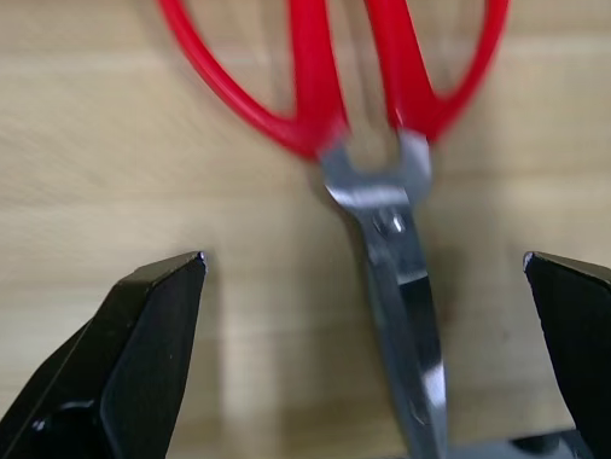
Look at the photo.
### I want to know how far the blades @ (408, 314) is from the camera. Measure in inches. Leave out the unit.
4.2

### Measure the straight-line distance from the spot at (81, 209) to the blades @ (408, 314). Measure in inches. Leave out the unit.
3.1

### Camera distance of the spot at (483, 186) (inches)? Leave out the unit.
4.8

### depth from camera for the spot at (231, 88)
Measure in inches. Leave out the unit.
4.3

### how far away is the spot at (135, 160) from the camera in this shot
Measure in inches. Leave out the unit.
4.6

